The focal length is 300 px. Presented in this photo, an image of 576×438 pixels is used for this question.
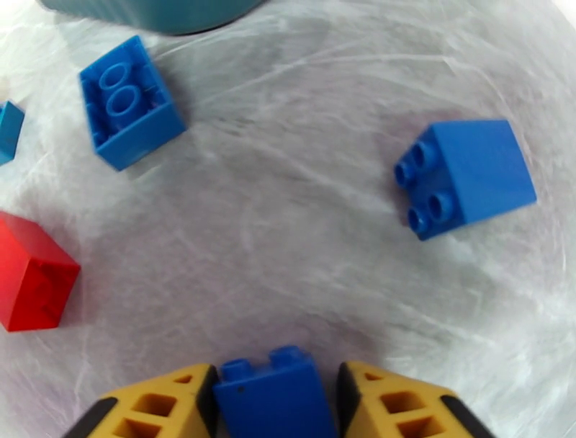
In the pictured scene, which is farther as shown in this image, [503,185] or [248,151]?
[248,151]

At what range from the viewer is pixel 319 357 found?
0.094 meters

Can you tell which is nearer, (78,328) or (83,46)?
(78,328)

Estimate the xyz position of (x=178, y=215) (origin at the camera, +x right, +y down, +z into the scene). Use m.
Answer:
(-0.036, -0.004, 0.104)

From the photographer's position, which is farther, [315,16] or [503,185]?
[315,16]

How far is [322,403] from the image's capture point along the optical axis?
0.076 m

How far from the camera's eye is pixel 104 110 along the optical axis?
3.76 inches

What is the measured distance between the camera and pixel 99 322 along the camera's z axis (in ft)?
0.314

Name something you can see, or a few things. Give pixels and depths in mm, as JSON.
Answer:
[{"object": "blue lego", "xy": [273, 396], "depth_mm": 76}, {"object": "red lego", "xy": [32, 284], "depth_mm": 74}]

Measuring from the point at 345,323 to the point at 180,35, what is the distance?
147 millimetres

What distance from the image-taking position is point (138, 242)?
0.102 m

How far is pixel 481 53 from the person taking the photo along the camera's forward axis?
0.400 ft

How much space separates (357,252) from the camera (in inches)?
3.96

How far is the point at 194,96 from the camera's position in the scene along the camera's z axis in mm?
113

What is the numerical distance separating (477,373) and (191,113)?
15.7cm

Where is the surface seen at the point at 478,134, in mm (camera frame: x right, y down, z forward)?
(63, -29, 76)

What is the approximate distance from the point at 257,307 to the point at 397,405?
55mm

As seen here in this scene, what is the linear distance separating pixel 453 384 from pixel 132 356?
0.123 m
